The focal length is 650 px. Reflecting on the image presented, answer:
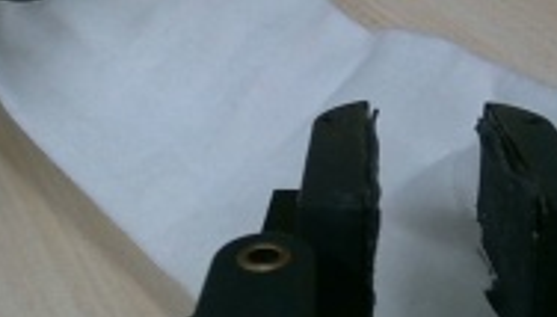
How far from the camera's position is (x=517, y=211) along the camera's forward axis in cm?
7.7

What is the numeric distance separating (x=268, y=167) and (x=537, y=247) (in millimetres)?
92

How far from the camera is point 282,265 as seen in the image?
0.07 m

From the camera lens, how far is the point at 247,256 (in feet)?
0.23

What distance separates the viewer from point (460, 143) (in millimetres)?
134

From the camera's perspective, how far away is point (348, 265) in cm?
7.3

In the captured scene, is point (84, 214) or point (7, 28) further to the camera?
point (7, 28)

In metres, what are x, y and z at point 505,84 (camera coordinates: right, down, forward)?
(0.053, -0.017, 0.143)

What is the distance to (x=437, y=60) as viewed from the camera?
15.4 centimetres

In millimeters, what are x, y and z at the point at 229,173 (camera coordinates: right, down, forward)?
(-11, 3, 159)

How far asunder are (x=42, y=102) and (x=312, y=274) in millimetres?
136

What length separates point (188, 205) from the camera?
0.512 feet

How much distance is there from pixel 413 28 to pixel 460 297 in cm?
8.9

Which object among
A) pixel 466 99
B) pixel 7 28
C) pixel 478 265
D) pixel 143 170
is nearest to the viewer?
pixel 478 265

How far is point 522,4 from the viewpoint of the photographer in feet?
0.55

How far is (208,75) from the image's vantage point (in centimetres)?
17.5

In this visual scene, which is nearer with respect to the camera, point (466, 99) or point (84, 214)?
point (466, 99)

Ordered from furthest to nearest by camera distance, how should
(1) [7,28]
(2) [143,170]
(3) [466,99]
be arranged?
1. (1) [7,28]
2. (2) [143,170]
3. (3) [466,99]

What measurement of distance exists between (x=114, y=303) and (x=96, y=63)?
0.222 feet

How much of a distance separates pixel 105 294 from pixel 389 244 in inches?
2.81

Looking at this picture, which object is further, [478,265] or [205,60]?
[205,60]

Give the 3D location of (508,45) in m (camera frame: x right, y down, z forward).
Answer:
(0.061, -0.030, 0.164)
